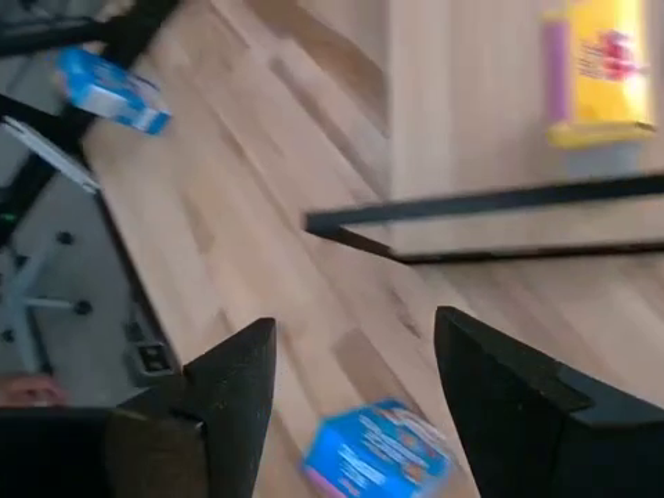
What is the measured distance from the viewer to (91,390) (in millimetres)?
1951

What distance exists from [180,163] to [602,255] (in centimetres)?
49.5

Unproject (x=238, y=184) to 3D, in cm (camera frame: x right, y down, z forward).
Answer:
(-11.3, -7.8, 54.0)

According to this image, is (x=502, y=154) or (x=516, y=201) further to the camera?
(x=502, y=154)

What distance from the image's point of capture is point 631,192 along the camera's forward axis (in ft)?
0.623

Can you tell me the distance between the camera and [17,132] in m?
0.646

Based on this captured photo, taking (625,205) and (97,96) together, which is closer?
(625,205)

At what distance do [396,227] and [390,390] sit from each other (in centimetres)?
14.9

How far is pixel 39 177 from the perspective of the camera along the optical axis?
76.0 centimetres

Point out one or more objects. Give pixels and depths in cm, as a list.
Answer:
- blue box (381, 450): 30.3 cm

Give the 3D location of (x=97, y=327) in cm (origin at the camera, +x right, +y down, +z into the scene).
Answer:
(-108.3, 36.1, 201.5)

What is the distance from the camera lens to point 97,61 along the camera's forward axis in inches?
21.78

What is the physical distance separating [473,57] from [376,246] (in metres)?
0.177

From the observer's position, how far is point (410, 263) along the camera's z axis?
0.419 meters

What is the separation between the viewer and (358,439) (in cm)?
30.4

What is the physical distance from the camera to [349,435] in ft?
0.989

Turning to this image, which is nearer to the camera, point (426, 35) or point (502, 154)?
point (502, 154)

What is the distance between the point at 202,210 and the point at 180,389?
52.2 centimetres
